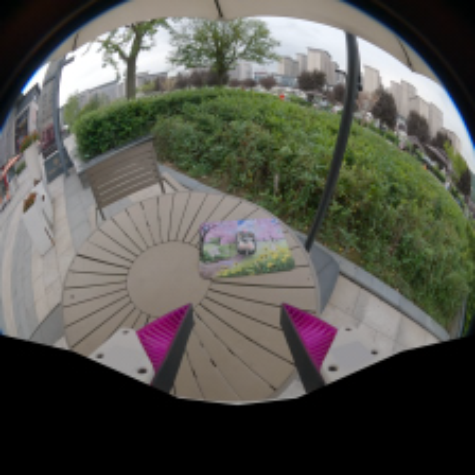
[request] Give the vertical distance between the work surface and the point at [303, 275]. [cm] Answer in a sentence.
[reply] It's 0.0 centimetres up.
